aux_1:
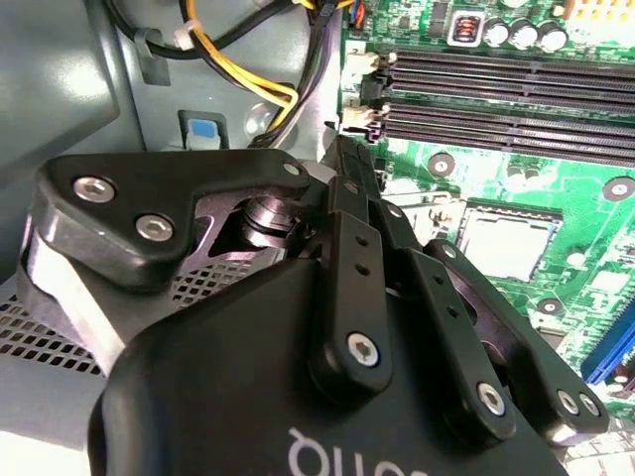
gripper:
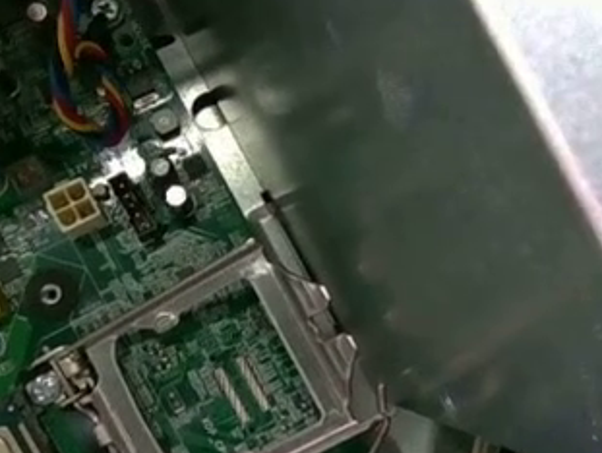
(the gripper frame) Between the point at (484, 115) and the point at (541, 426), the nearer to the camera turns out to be the point at (484, 115).
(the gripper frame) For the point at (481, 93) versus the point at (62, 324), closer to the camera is the point at (481, 93).
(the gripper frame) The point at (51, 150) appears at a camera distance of 194 millimetres.
